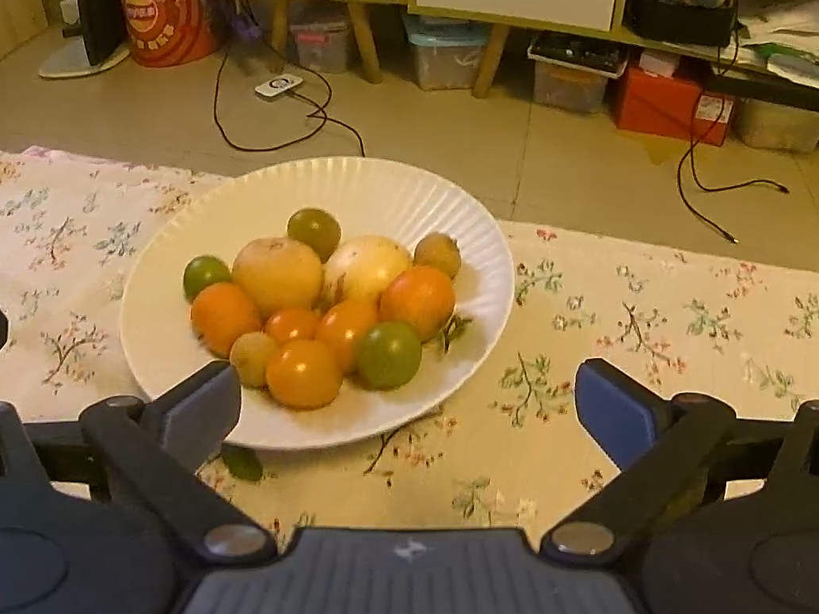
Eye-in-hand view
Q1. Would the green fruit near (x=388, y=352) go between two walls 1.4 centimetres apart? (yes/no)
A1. no

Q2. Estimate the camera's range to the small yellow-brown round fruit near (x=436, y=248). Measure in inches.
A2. about 12.1 inches

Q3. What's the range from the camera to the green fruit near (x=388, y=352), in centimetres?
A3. about 25.3 centimetres

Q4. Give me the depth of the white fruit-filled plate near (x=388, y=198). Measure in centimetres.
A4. about 36.5 centimetres

